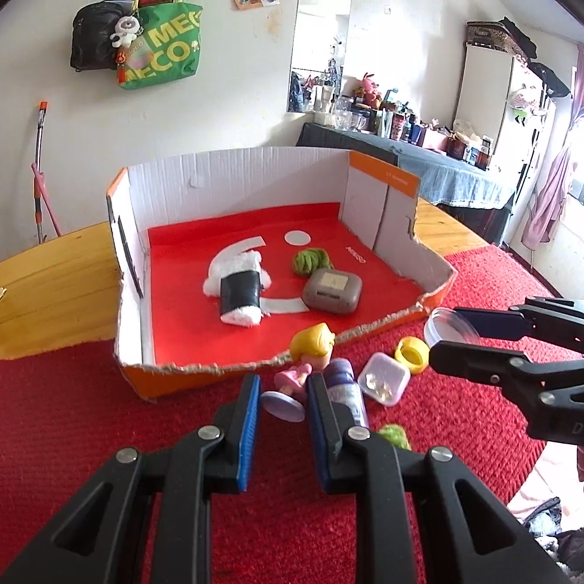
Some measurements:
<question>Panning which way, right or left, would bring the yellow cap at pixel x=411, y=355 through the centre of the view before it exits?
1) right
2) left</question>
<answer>1</answer>
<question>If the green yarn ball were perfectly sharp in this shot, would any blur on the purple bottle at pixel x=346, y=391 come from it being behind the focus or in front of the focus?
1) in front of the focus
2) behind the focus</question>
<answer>1</answer>
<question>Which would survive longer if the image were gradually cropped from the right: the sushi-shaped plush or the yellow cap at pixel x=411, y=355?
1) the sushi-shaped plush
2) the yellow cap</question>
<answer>1</answer>
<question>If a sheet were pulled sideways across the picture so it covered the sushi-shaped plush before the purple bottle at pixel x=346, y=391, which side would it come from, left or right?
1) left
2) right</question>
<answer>1</answer>
